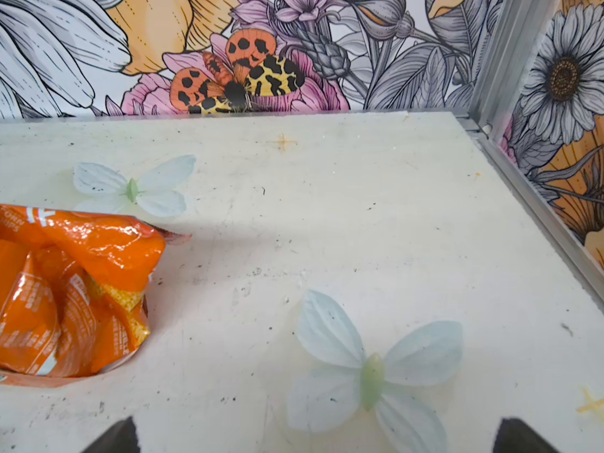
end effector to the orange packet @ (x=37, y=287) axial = 0.066 m
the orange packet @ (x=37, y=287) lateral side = Left
